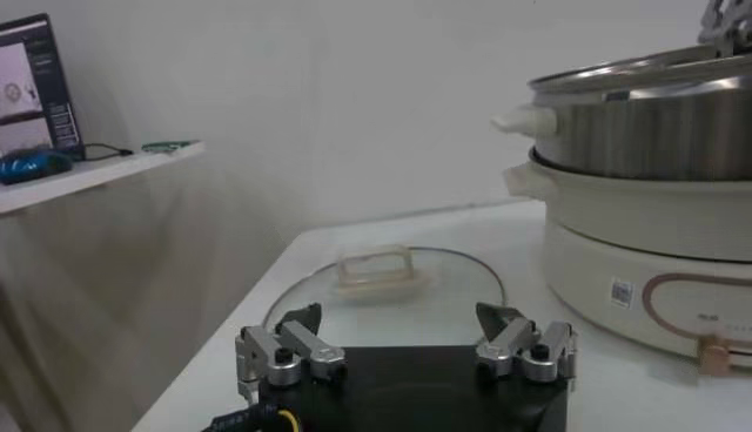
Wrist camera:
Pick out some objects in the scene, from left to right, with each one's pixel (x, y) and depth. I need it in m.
blue computer mouse: [25, 164]; 0.476 m
black monitor: [35, 107]; 0.705 m
white shelf: [84, 175]; 0.452 m
glass lid: [394, 295]; 0.472 m
white electric cooker: [642, 168]; 0.267 m
stainless steel steamer pot: [684, 114]; 0.238 m

